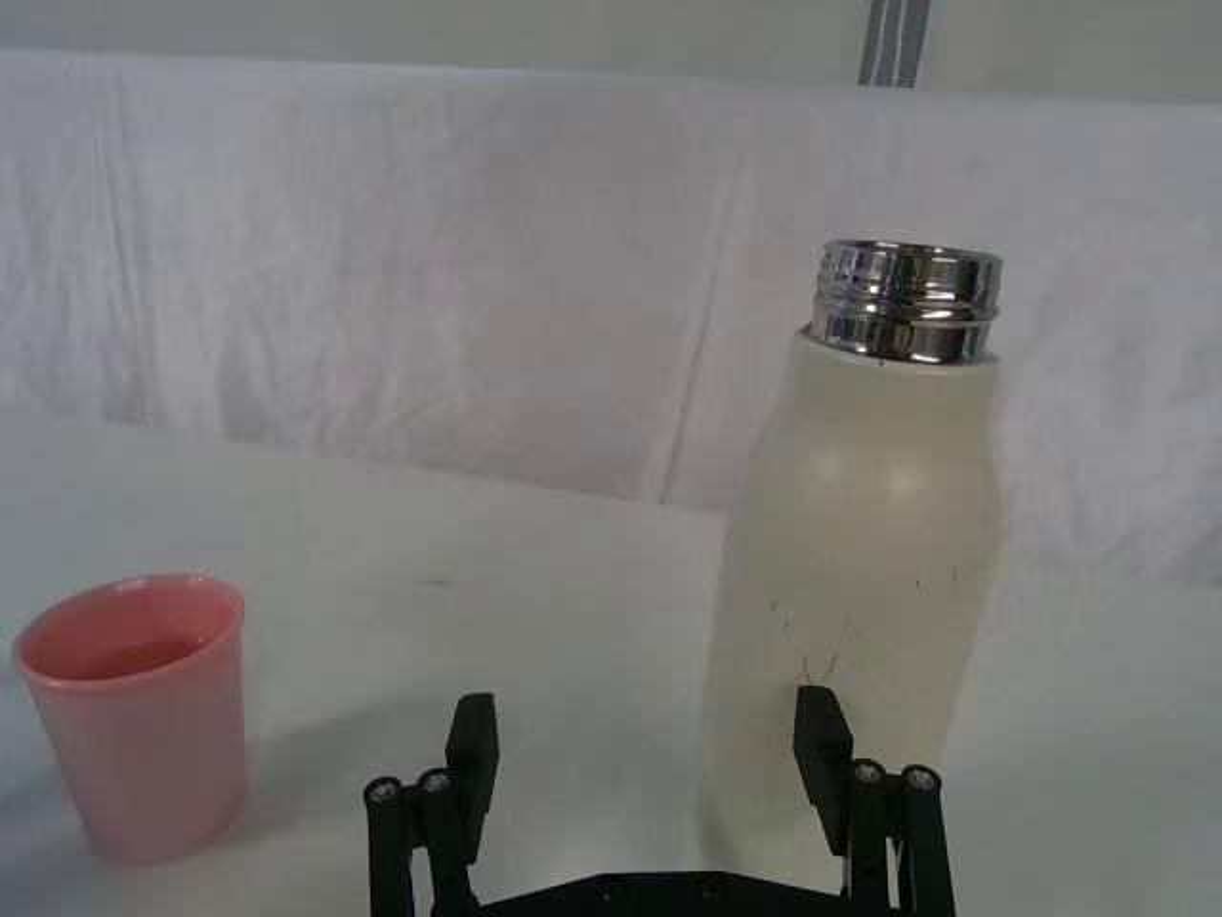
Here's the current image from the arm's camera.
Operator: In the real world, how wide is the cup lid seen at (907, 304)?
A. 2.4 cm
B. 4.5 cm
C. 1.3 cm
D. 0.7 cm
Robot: A.
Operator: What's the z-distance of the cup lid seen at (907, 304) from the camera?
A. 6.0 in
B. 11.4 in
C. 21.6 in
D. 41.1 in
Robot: A.
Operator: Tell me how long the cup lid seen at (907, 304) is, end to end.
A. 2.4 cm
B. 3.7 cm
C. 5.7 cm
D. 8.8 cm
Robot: B.
